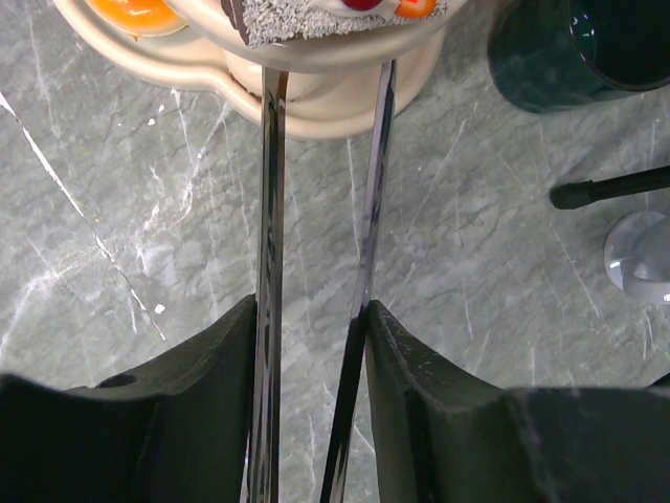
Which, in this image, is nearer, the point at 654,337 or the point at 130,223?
the point at 130,223

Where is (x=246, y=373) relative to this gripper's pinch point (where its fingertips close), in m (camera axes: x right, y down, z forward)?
(-0.018, 0.015, -0.036)

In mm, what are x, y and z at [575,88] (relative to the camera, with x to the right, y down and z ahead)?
(135, -92, 226)

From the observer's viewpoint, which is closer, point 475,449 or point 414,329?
point 475,449

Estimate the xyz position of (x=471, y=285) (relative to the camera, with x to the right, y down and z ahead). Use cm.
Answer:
(10.2, 2.3, 30.3)

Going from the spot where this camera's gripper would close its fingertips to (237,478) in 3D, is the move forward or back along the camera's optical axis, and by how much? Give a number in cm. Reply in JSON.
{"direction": "back", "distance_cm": 4.6}

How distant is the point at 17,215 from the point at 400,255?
0.823 feet

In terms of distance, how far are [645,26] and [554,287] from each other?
177mm

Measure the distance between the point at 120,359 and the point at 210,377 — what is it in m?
0.233

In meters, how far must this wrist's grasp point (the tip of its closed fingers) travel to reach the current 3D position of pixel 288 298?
0.139

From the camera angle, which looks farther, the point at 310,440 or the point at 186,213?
the point at 310,440

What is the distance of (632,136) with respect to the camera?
11.96 inches

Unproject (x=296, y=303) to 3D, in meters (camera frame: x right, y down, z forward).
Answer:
(-0.026, 0.034, 0.287)

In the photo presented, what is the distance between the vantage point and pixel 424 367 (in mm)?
82

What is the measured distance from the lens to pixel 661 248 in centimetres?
26.7

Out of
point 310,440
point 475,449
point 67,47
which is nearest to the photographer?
point 475,449

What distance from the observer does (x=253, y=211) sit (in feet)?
0.900

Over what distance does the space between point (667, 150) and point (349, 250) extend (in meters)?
0.256

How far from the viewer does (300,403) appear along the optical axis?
298mm

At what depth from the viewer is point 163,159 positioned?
26.2cm

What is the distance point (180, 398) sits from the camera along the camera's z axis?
0.066 meters

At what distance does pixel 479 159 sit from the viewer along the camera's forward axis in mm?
290

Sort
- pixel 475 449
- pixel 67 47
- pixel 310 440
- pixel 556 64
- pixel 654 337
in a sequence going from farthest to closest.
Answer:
1. pixel 654 337
2. pixel 310 440
3. pixel 67 47
4. pixel 556 64
5. pixel 475 449

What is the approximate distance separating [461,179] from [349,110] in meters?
0.094

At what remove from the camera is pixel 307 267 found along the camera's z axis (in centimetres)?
28.4

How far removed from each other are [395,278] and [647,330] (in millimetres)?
218

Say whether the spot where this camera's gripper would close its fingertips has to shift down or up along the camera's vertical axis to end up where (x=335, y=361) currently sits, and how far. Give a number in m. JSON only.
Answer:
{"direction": "down", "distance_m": 0.060}
